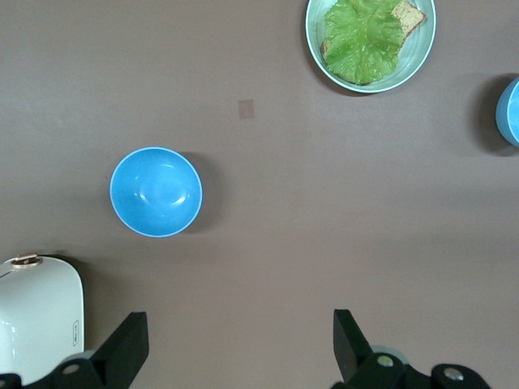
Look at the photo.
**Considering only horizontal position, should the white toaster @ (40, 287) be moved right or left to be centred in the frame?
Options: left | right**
right

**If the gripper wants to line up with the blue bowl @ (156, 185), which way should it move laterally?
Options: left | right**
left

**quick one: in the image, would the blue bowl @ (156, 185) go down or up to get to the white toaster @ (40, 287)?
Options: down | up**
down

